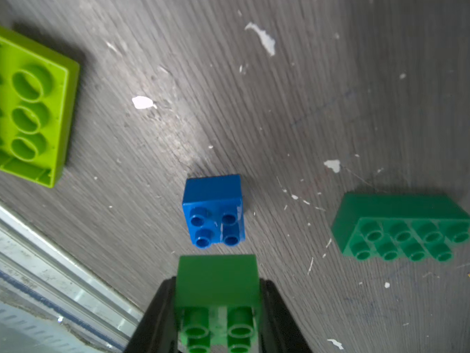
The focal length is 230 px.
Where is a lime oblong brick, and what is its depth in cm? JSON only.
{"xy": [27, 75], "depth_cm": 9.9}
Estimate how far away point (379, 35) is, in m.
0.096
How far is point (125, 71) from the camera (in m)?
0.104
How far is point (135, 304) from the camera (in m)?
0.214
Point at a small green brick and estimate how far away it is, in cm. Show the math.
Position in the image: (386, 226)
Edges: (401, 256), (402, 195)
Span in pixels = √((402 − 401)² + (256 − 195)²) = 61 px
Physical span ≈ 3.4 cm
Depth = focal length × physical span / span in pixels = 230 × 3.4 / 61 = 12.8 cm
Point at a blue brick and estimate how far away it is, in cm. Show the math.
Position in the image: (212, 203)
Edges: (184, 214), (242, 209)
Span in pixels = √((242 − 184)² + (214 − 209)²) = 58 px
Physical span ≈ 3.1 cm
Depth = focal length × physical span / span in pixels = 230 × 3.1 / 58 = 12.3 cm
